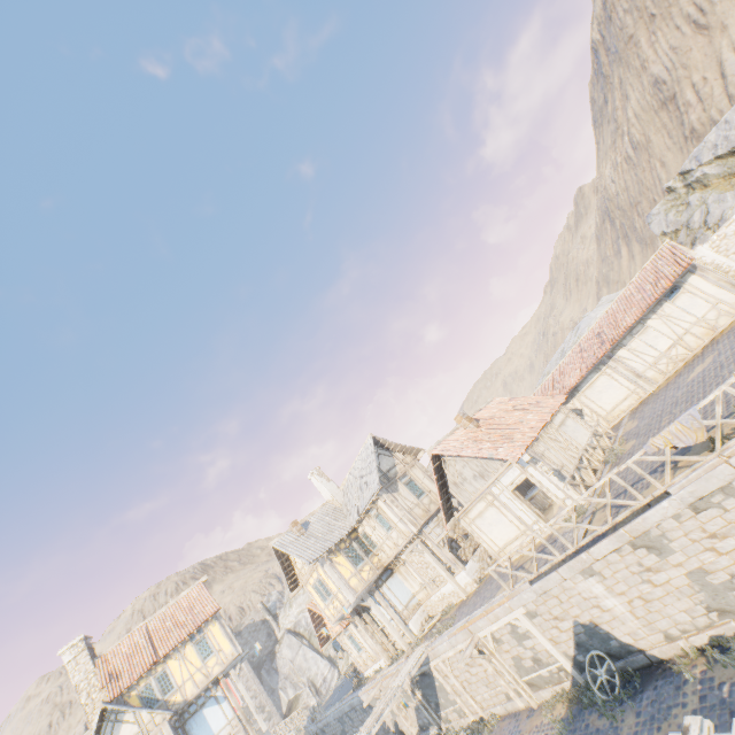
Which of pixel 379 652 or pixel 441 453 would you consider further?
pixel 379 652

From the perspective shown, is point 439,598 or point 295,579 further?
point 295,579

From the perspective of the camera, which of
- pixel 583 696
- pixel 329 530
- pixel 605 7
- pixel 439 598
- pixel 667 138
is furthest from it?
pixel 605 7

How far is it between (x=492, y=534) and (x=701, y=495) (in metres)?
10.3

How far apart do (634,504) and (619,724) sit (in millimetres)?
6125

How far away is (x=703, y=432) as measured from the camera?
871cm

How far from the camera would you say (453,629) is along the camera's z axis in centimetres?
1628

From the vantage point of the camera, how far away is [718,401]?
8.39 m

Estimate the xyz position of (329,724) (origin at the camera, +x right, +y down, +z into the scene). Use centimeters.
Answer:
(-292, 2703, 2786)

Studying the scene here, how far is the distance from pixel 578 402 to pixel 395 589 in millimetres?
16076

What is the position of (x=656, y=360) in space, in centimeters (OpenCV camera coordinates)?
(1508, -39, 1919)

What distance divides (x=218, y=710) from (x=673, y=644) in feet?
81.9

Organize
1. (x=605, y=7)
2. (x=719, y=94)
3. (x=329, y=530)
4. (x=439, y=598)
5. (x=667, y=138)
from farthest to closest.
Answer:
(x=605, y=7), (x=667, y=138), (x=719, y=94), (x=329, y=530), (x=439, y=598)

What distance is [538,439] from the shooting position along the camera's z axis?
16.4m

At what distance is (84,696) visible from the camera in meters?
22.2

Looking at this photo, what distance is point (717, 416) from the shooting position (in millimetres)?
8469

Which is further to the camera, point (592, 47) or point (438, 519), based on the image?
point (592, 47)

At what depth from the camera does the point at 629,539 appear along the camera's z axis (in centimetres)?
1022

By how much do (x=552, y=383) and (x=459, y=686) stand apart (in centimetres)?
1755

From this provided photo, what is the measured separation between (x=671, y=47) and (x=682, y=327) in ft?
162

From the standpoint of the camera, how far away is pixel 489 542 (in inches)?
706

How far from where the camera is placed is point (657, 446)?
9.30 metres

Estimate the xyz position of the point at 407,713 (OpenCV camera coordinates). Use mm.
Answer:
(2192, 19153, 20328)
